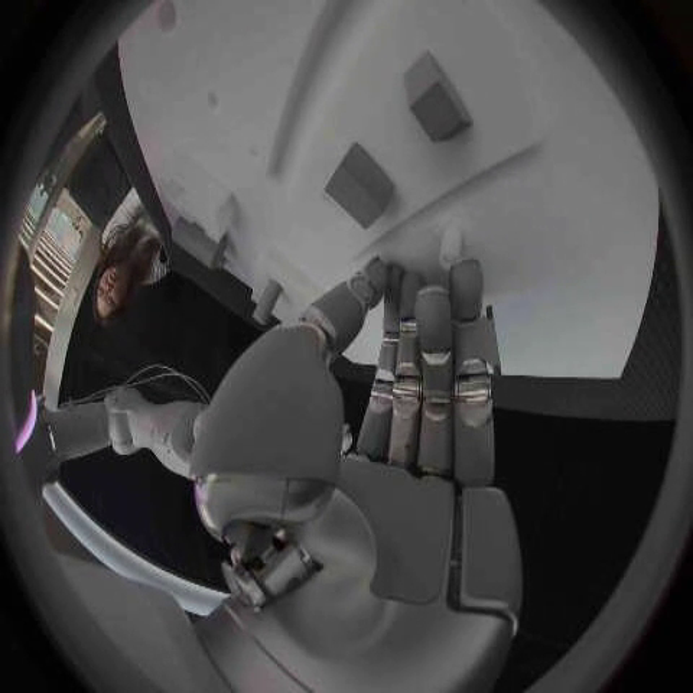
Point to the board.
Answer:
[578,217]

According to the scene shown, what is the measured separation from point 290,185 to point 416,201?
7.1cm

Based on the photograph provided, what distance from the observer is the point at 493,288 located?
0.313 feet

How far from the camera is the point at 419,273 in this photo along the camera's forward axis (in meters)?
0.115

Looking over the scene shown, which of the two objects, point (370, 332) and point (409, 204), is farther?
point (370, 332)

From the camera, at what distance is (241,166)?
0.090 metres

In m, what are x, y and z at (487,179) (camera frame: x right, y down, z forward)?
(0.053, -0.053, 0.055)

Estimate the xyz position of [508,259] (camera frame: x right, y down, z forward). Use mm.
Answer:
(79, -36, 76)

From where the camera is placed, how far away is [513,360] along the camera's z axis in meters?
0.133

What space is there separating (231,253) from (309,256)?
0.132 meters

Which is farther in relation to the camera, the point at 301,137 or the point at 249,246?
the point at 249,246

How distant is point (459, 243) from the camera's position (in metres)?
0.077

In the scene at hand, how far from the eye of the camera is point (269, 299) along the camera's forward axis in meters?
0.180

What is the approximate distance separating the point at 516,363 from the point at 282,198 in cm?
20.5

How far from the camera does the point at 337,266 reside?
0.469 feet

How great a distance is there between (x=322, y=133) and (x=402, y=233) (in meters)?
0.057

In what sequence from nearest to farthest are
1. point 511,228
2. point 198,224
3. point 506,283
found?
point 511,228, point 506,283, point 198,224

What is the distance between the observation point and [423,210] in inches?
3.17
